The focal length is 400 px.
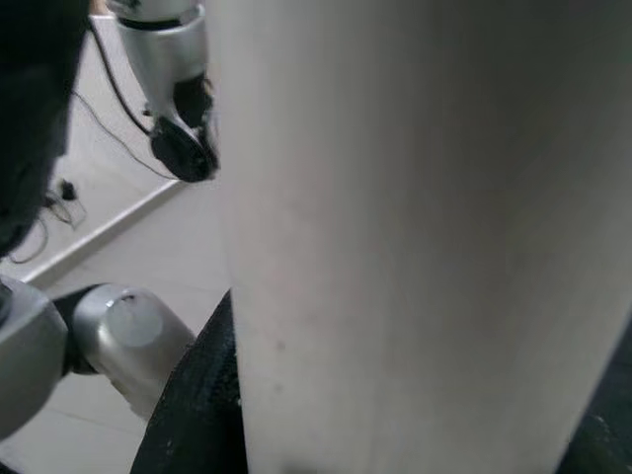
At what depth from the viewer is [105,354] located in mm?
351

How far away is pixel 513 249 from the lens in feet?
0.154

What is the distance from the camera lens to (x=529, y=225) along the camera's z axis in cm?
4.6

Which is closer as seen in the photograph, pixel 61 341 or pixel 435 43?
pixel 435 43

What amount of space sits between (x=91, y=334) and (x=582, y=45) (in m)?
0.400

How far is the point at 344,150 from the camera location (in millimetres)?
45

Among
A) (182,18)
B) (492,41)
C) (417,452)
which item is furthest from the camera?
(182,18)

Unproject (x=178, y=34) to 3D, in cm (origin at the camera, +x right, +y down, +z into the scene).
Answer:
(-10.9, -15.7, 31.3)

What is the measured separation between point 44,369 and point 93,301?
0.219 ft

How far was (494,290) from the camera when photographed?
4.9cm

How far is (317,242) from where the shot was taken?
50 millimetres

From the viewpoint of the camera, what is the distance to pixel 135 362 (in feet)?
1.167

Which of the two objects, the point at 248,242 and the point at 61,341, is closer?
the point at 248,242

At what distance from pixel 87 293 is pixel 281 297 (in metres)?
0.385

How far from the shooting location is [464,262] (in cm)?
4.8

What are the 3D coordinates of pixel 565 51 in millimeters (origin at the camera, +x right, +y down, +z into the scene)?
(25, -18, 40)

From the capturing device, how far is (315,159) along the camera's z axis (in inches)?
1.84

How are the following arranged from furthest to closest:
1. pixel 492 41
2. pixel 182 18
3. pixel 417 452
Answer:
pixel 182 18, pixel 417 452, pixel 492 41

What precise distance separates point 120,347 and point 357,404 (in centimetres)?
35.2

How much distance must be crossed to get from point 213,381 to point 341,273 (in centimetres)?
3.4

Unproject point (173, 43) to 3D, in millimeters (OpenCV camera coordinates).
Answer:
(-114, -151, 315)

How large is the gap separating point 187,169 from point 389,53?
0.338 meters

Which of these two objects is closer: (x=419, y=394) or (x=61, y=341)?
(x=419, y=394)
